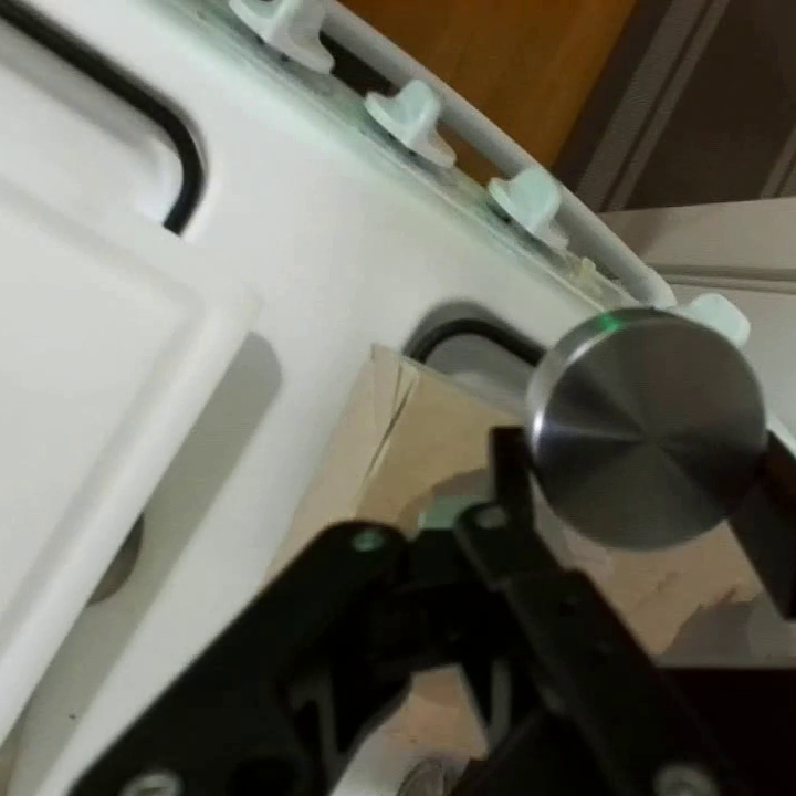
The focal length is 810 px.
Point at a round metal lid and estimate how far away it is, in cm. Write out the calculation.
Pixel: (641, 431)
Edge pixels: (620, 308), (672, 545)
Size in pixels = √((672 - 620)² + (545 - 308)²) = 243 px
True size ≈ 4.6 cm
Depth = focal length × true size / size in pixels = 810 × 4.6 / 243 = 15.3 cm
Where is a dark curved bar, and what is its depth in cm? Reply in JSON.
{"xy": [464, 333], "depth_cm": 34.7}
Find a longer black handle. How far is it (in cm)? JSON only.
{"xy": [126, 92], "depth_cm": 29.2}
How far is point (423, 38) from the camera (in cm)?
119.1
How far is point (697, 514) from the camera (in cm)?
15.5
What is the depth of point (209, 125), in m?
0.302
